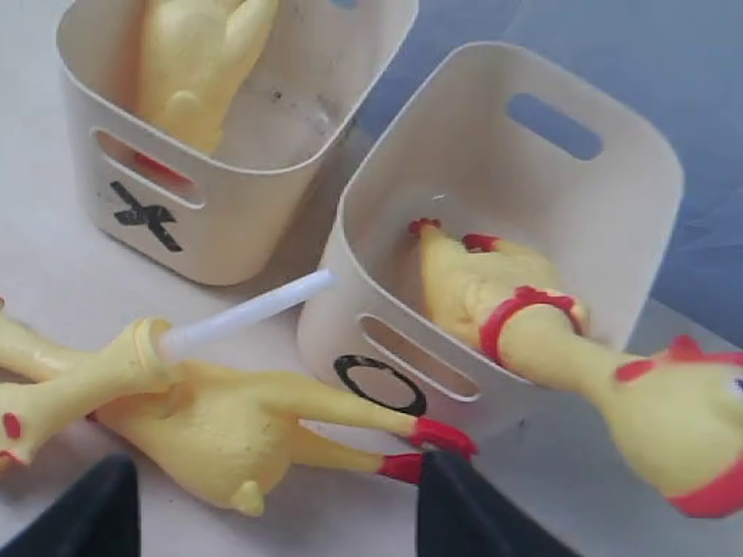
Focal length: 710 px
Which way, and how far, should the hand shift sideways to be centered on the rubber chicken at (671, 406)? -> 14.3 centimeters to the right
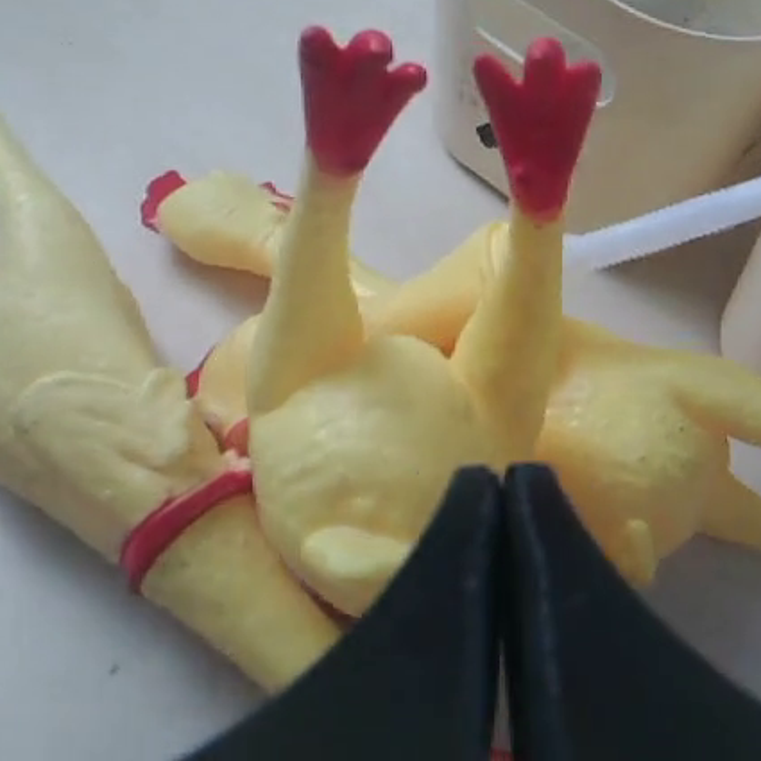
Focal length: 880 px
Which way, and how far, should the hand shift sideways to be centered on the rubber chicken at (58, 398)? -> 13.2 centimeters to the left
